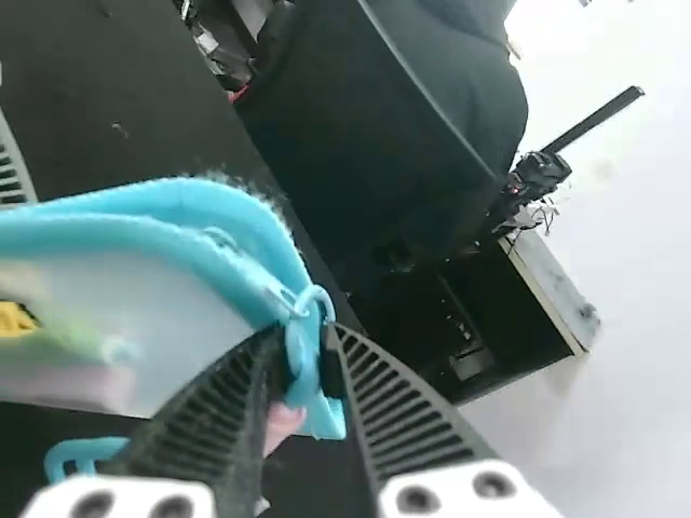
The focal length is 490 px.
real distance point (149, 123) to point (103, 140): 70mm
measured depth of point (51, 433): 266mm
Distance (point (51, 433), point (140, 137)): 291mm
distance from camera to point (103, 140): 428mm
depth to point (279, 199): 579mm
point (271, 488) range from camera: 345mm
